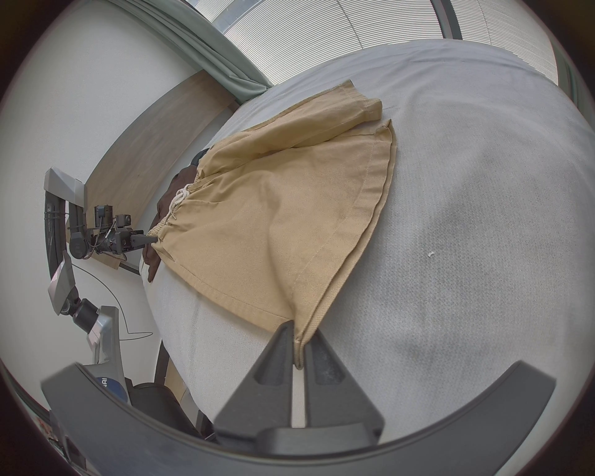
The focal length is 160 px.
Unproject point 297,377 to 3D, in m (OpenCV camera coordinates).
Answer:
(0.001, 0.100, 0.093)

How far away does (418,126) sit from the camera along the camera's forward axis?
12.7 cm

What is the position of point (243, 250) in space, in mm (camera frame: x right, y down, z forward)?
(-60, 14, 175)

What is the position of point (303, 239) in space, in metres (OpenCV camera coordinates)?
(0.005, 0.001, 0.130)

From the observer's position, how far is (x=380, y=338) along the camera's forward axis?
8.1 centimetres

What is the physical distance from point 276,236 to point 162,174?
1.049m

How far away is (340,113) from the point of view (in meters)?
0.168

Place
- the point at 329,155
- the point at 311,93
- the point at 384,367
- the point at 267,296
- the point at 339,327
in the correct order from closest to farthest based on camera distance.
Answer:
1. the point at 384,367
2. the point at 339,327
3. the point at 267,296
4. the point at 329,155
5. the point at 311,93

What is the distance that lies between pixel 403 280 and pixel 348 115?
195 mm

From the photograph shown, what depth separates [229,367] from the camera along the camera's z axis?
0.415ft

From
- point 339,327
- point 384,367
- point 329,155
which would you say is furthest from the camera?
point 329,155

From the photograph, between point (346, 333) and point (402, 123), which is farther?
point (402, 123)

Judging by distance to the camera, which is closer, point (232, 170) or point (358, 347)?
point (358, 347)

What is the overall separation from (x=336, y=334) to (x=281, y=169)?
19.8 cm

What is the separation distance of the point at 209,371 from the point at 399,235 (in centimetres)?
23.4

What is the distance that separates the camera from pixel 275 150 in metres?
0.228

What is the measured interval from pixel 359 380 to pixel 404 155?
0.610 feet

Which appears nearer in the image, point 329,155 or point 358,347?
point 358,347

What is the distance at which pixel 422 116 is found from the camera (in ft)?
0.423

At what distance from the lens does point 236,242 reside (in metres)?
0.187

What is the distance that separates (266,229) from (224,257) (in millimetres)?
66

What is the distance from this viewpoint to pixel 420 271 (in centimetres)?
8.5

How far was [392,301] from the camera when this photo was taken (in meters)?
0.088
